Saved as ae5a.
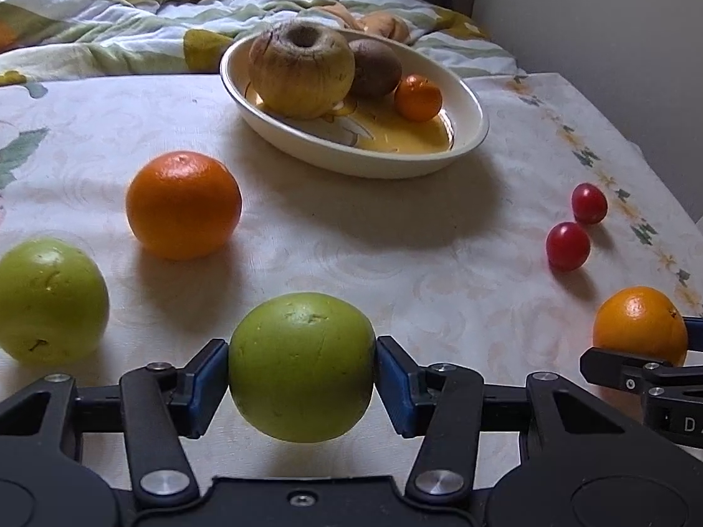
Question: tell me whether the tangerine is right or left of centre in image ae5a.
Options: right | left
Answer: left

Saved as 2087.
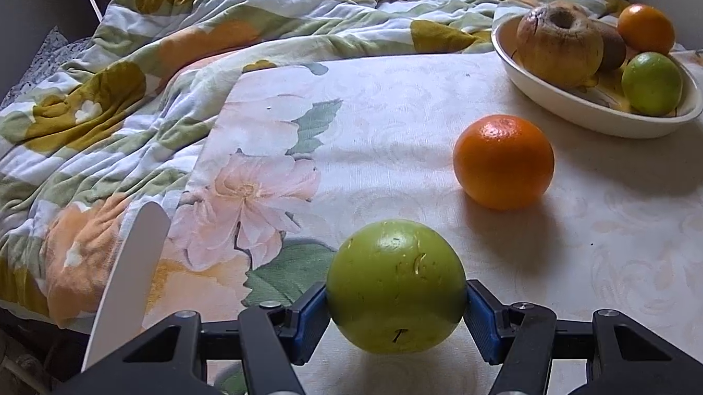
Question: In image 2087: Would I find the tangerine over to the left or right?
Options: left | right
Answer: right

